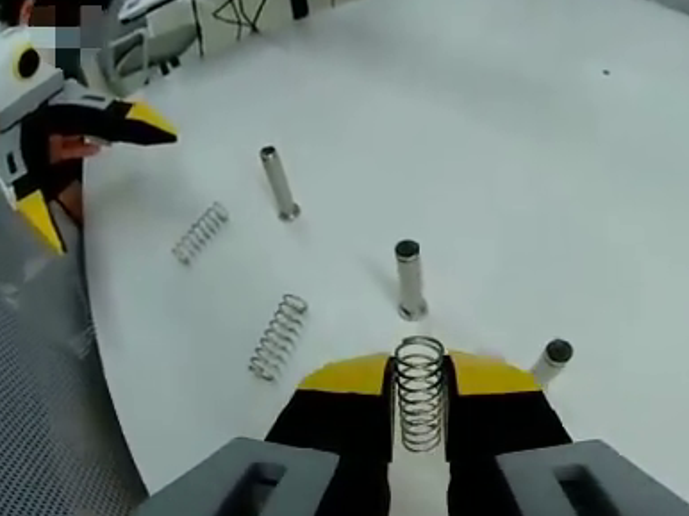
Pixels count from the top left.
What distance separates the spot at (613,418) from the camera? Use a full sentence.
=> The depth of the spot at (613,418) is 14.9 cm.
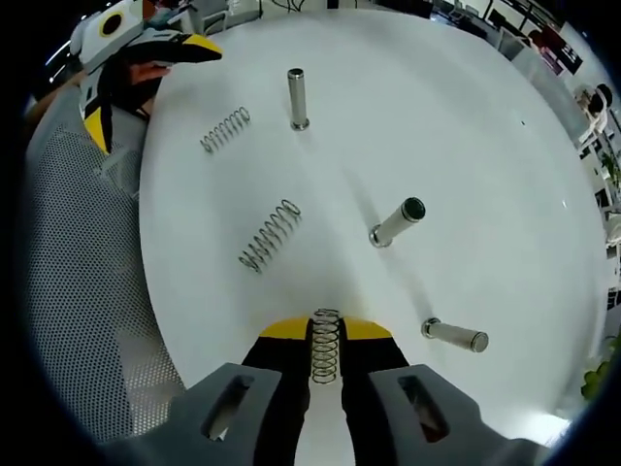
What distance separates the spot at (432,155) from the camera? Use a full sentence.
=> The depth of the spot at (432,155) is 16.3 cm.
